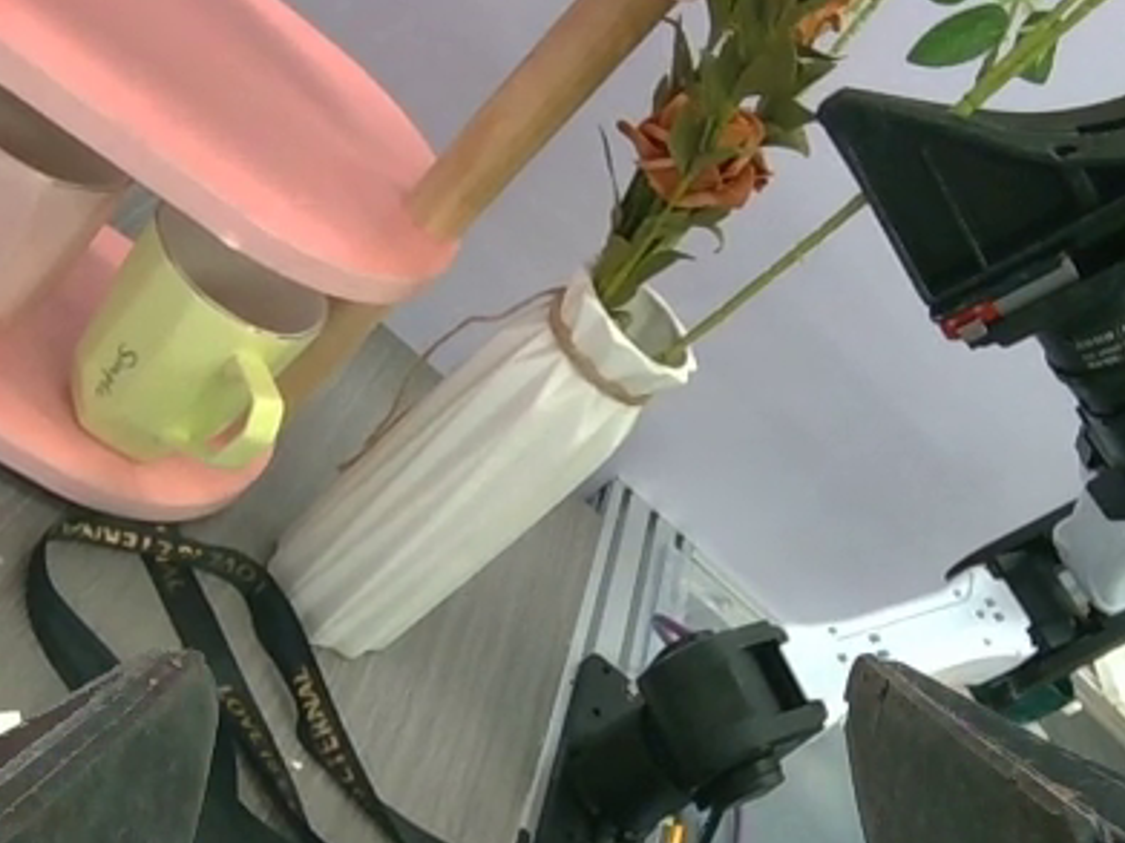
**Question:** How long is the vase seen at column 533, row 412 physically? Roughly is fine.
**Answer:** Maybe 24 cm.

**Question:** Hey, how wide's the vase seen at column 533, row 412? Roughly is fine.
**Answer:** Roughly 8 cm.

